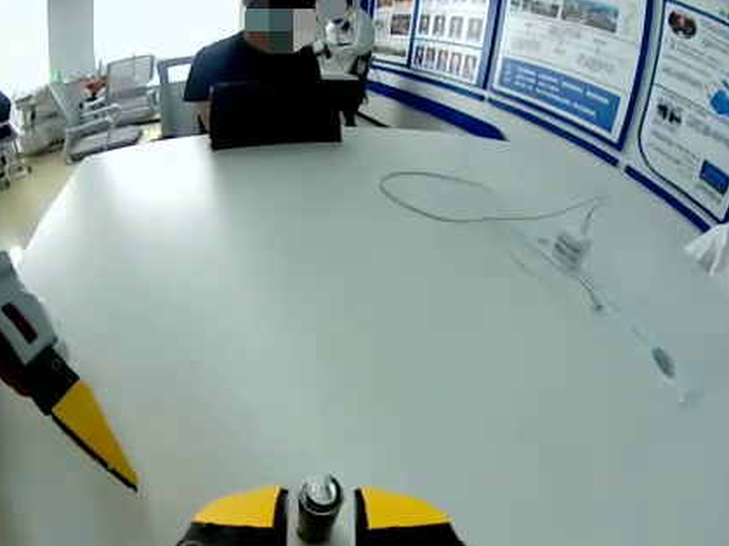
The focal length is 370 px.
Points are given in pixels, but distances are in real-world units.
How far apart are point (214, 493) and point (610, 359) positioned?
31.8cm

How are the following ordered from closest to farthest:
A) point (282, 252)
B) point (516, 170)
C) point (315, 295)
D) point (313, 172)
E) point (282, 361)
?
point (282, 361)
point (315, 295)
point (282, 252)
point (313, 172)
point (516, 170)

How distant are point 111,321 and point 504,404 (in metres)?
0.275

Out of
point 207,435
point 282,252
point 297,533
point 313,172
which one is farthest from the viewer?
point 313,172

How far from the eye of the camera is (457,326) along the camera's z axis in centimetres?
26.7

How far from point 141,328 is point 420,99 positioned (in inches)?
142.48

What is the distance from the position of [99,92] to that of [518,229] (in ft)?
13.341

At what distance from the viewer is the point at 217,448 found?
0.159 metres

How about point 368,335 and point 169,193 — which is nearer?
point 368,335

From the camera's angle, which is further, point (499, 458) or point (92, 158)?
point (92, 158)

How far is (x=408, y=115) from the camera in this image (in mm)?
3531

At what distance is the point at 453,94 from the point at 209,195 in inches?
120.14

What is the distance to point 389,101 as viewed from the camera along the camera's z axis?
12.412 feet

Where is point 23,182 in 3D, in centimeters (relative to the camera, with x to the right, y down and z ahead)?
(-317.0, -101.6, 227.2)

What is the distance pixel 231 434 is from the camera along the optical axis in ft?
0.549

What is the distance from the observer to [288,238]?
33.2cm

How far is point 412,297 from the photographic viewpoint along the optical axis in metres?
0.286

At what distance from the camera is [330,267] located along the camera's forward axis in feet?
0.991

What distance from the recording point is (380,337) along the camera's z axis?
24.5 cm

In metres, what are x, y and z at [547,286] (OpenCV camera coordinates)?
(0.186, 0.009, 0.339)

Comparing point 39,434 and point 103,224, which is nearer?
point 39,434

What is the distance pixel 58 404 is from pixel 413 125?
3797 millimetres

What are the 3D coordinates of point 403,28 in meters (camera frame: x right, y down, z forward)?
(0.480, -2.578, 3.207)
